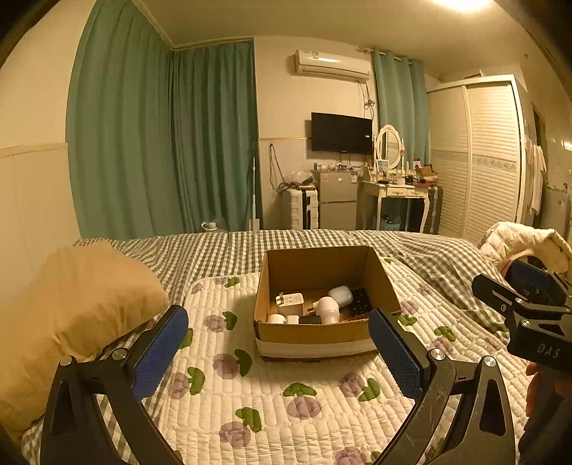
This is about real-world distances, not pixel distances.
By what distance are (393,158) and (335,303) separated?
8.260 ft

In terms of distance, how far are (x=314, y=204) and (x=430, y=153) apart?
190.6 cm

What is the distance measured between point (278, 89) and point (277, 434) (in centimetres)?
262.3

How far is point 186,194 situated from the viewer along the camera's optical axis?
2250mm

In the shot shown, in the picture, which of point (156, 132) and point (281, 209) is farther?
point (281, 209)

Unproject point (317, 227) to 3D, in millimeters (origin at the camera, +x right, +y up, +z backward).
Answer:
(382, 166, -2126)

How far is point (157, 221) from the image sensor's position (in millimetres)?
1663

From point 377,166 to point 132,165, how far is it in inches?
93.63

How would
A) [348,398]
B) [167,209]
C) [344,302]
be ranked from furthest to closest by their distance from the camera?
[167,209] > [344,302] > [348,398]

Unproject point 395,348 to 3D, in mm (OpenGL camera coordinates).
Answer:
(51, -45, -78)

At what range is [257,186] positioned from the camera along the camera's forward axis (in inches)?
92.19

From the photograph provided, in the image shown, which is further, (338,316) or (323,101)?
(323,101)

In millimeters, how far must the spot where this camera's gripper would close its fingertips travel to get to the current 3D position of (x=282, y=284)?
352

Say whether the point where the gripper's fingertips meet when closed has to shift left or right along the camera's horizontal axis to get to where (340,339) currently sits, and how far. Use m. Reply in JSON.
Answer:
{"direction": "right", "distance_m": 0.091}

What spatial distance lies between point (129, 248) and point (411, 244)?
956mm

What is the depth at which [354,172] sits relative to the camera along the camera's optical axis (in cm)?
198.9

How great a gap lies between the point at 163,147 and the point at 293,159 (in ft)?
4.472

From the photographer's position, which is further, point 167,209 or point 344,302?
point 167,209

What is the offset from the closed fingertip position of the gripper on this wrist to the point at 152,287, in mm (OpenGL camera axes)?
(-188, -29, -155)

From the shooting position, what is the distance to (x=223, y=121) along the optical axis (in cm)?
206.3

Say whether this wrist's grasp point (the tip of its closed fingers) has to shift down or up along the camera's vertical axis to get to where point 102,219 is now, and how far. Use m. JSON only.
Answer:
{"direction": "up", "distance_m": 0.182}

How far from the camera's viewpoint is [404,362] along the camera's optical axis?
0.225ft

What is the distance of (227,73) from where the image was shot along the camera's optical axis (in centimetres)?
186.7

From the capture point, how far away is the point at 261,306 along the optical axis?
1.156ft

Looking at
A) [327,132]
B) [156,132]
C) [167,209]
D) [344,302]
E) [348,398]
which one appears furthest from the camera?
[327,132]

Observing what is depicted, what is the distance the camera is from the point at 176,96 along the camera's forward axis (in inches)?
71.67

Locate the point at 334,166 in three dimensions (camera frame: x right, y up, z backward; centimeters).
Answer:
(56.8, 78.3, -206.0)
